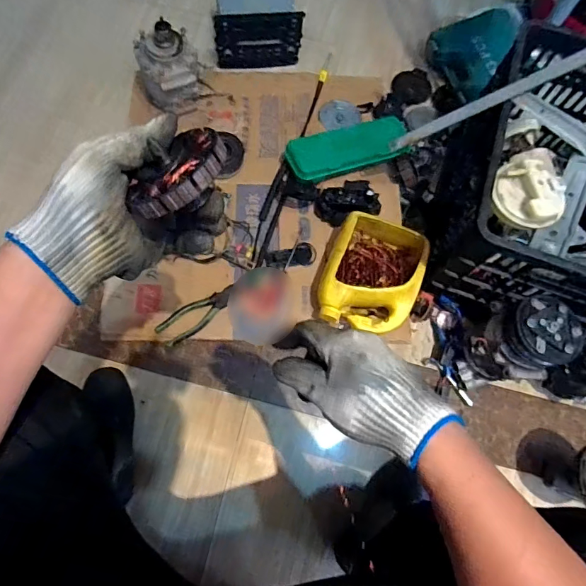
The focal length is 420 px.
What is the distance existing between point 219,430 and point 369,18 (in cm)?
115.0

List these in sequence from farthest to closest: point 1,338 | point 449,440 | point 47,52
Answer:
point 47,52 → point 449,440 → point 1,338

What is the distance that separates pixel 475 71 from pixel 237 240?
0.73 m

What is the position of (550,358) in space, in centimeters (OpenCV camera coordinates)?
(41.5, 10.8, 71.3)

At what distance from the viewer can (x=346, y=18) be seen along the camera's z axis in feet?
3.91

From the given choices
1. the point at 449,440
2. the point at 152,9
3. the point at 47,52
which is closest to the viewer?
the point at 449,440

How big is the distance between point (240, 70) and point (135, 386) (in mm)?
824

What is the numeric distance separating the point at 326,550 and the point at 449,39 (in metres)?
1.19

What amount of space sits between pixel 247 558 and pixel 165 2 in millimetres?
1379

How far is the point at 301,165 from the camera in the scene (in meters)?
0.91

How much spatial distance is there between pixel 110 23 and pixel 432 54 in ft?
2.74

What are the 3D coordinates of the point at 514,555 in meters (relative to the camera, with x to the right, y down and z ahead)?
(0.134, 0.161, 0.262)

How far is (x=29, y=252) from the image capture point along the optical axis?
25.5 cm

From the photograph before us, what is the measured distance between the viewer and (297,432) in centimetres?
79.5

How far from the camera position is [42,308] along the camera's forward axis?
0.886 feet

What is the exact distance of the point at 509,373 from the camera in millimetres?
748

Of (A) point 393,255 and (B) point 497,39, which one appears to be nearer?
(A) point 393,255

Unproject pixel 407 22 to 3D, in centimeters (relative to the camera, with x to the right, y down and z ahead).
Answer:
(30.5, -73.3, 118.8)

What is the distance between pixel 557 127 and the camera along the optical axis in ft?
2.43

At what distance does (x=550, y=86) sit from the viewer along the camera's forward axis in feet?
2.35

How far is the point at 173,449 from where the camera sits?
29.43 inches

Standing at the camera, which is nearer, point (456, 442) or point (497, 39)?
point (456, 442)

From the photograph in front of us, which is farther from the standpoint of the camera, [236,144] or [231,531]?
[236,144]
